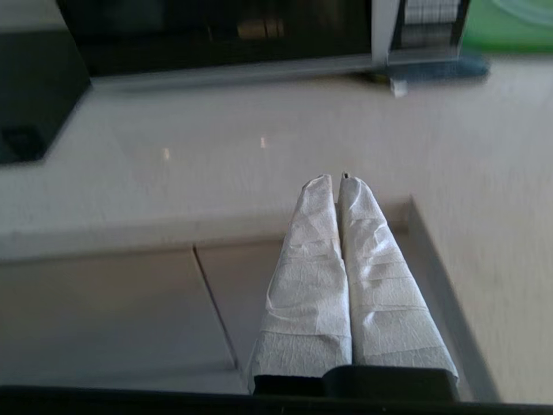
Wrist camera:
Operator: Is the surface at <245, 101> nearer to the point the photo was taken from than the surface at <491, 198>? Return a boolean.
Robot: false
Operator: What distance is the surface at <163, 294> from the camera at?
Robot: Around 45.2 cm.
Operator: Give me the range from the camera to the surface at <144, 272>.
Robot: About 41.8 cm from the camera.
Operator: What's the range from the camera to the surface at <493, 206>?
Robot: It's 32.3 cm away.
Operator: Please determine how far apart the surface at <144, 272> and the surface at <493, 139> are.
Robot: 41.4 cm
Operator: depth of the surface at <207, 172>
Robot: Roughly 39.3 cm from the viewpoint.
